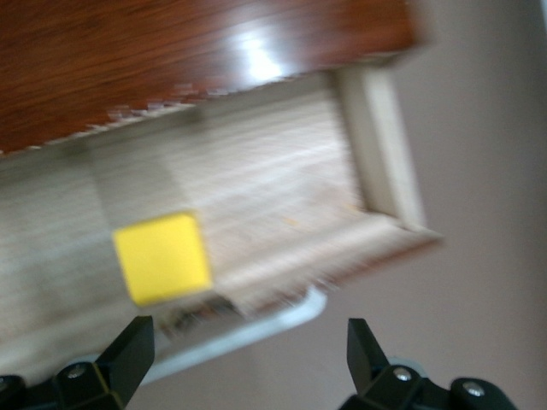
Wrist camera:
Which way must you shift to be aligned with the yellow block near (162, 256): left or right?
Left, that's it.
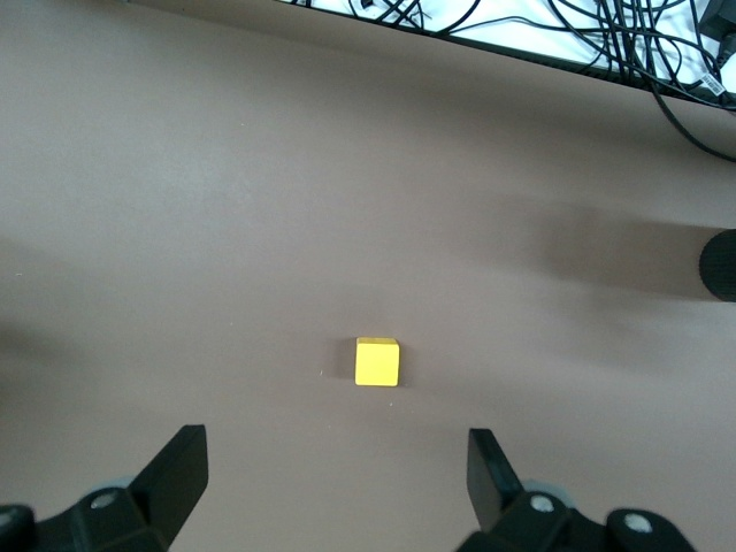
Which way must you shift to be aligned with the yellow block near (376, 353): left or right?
Right, that's it.
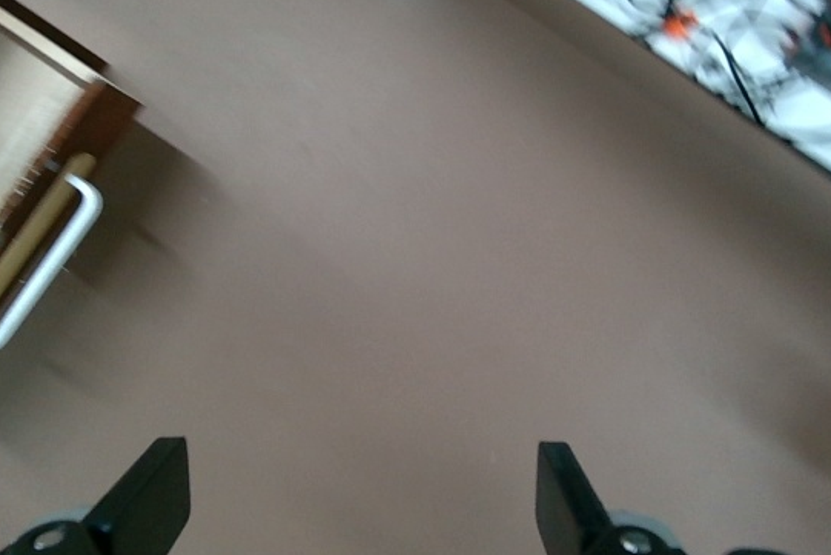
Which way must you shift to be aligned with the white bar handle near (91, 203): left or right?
Left, that's it.
